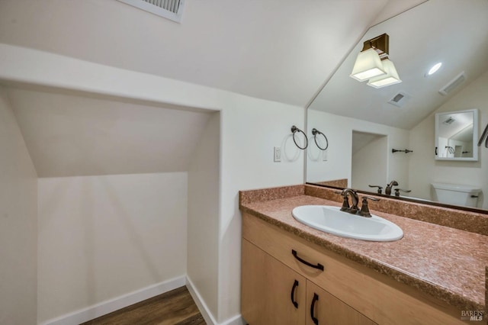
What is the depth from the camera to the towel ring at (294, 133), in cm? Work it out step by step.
Edges: (294, 125), (304, 149)
Actual size parallel to the image plane: about 22.1 cm
Size in the image = sqrt((304 - 294)^2 + (149 - 125)^2) = 26 px
Focal length: about 190 px
Distance = focal length * actual size / size in the image = 190 * 22.1 / 26 = 161.5 cm
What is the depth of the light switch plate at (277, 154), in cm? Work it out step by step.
Edges: (277, 146), (277, 162)
Actual size parallel to the image plane: about 12.2 cm
Size in the image = 162 - 146 = 16 px
Distance = focal length * actual size / size in the image = 190 * 12.2 / 16 = 144.9 cm
